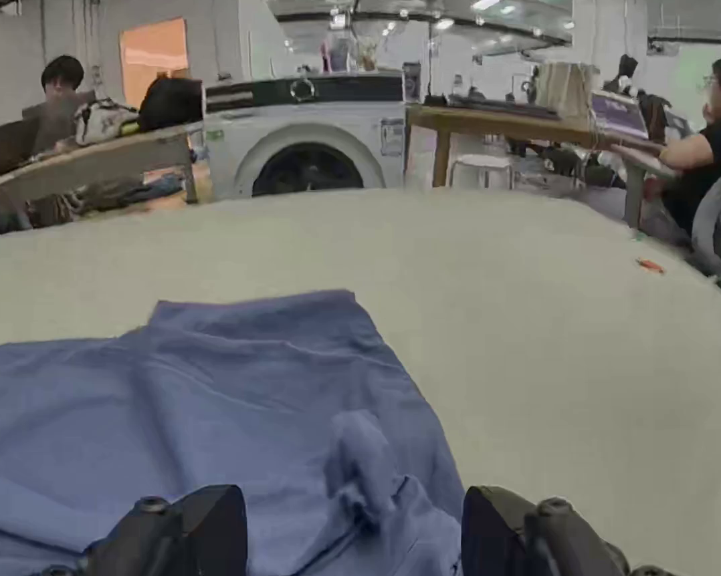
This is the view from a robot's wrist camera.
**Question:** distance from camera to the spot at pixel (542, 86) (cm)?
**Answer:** I'd estimate 114.9 cm.

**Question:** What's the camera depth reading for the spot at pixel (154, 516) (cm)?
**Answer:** The spot at pixel (154, 516) sits about 6.9 cm away.

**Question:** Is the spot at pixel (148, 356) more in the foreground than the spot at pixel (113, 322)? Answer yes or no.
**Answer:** yes

